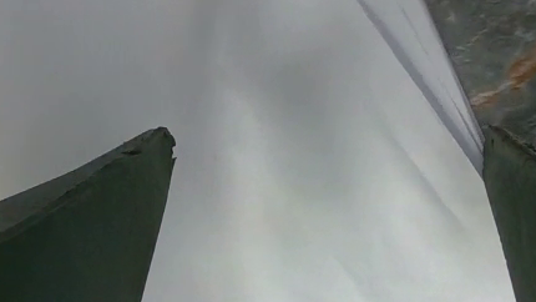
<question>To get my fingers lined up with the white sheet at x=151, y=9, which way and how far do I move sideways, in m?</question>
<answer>Left by 0.060 m</answer>
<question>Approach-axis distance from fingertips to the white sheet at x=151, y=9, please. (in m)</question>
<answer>0.053 m</answer>
